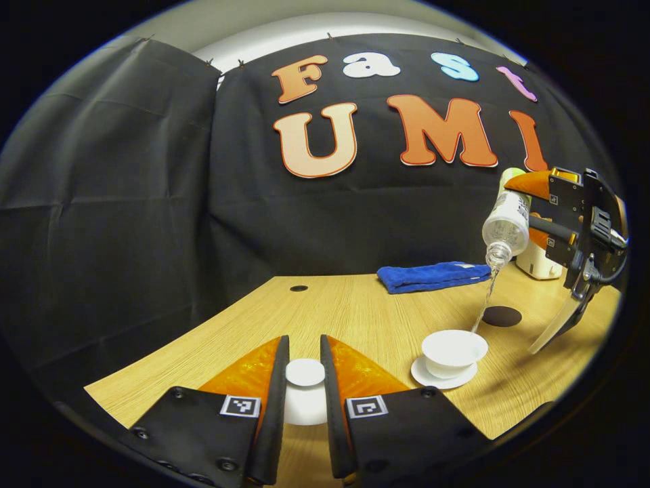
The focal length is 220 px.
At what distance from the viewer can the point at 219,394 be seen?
6.0cm

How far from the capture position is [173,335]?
500 millimetres

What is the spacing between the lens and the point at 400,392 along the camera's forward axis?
6.7 cm

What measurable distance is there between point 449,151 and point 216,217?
956 mm

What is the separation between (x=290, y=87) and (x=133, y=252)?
0.94 meters

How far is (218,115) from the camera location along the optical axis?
767 millimetres

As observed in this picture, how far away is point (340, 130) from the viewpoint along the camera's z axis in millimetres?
685

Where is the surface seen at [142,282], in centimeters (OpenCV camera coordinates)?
(-50.7, 12.3, 43.9)

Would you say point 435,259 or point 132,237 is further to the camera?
point 435,259

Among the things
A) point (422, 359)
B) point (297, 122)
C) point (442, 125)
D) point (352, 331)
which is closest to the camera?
point (422, 359)

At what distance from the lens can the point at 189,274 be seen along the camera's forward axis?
61.7 cm

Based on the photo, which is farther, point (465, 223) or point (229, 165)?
point (229, 165)

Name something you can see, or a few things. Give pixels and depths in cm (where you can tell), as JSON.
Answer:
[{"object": "white teacup lid", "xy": [305, 373], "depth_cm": 9.7}, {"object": "open white teacup", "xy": [453, 350]}, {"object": "folded blue cloth", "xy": [432, 275], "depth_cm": 57.7}, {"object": "table", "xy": [356, 312], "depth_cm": 47.7}, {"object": "dark round coaster", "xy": [502, 316]}]

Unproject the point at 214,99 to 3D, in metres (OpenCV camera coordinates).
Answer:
(-0.537, -0.849, 0.766)

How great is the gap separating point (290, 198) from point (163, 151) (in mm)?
509

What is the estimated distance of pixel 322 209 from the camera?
2.429 feet

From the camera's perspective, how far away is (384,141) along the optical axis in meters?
0.66

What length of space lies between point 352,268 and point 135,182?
30.81 inches
